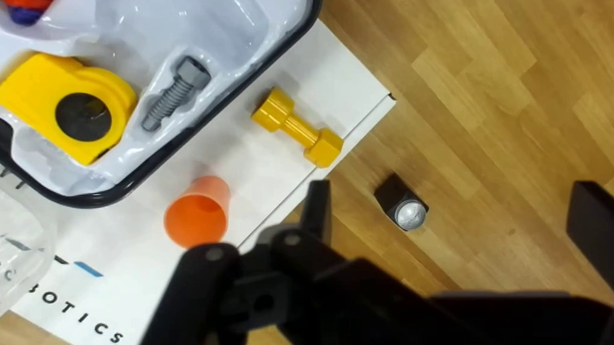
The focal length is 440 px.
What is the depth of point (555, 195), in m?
0.55
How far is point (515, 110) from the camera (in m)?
0.51
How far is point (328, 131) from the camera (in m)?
0.33
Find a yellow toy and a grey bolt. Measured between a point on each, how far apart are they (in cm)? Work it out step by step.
Yellow toy: pixel (38, 93), depth ≈ 25.2 cm
Grey bolt: pixel (176, 95), depth ≈ 27.0 cm
Gap across the image ≈ 7.1 cm
Depth gap = 27.0 - 25.2 = 1.8 cm
Distance = √(gap across the image² + depth gap²) = √(7.1² + 1.8²) = 7.3 cm
